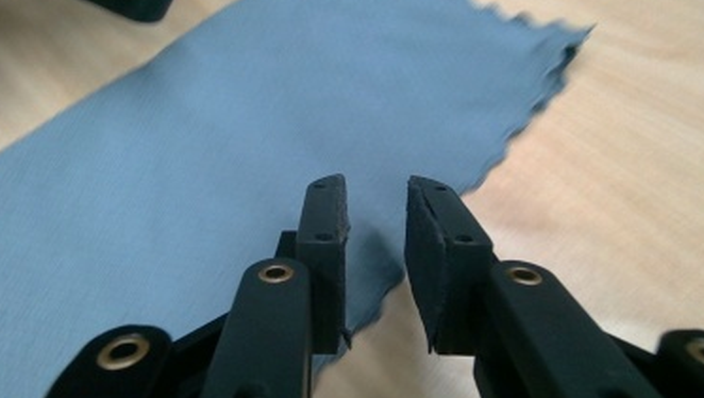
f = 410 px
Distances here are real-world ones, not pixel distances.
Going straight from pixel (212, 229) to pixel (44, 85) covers 9.7cm.
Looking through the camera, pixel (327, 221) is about 7.8cm away.
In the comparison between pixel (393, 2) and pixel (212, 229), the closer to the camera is pixel (212, 229).
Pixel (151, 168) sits 13.4cm from the camera.
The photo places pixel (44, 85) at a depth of 15.3cm.
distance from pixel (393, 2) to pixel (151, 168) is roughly 12.1cm
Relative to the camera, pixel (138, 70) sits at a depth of 15.7cm.
